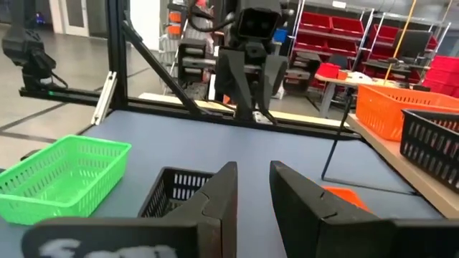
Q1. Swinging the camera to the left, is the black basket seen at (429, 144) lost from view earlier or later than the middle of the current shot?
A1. Earlier.

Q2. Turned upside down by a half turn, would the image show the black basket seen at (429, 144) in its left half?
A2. Yes.

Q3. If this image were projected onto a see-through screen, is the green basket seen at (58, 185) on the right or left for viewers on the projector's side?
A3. Left.

